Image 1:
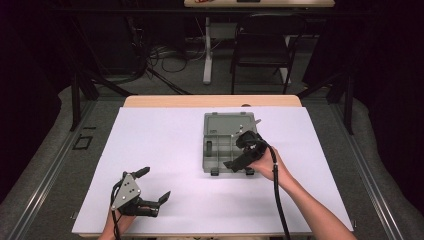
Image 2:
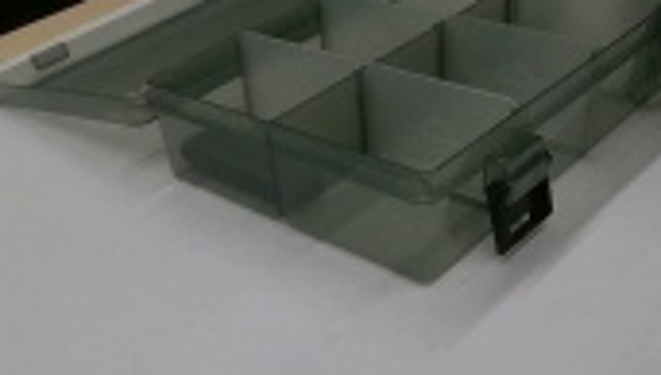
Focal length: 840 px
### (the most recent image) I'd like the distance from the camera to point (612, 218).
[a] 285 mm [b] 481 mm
a

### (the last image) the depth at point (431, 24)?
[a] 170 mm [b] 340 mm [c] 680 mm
b

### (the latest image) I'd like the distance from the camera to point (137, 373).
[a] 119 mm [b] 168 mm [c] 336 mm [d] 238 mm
d

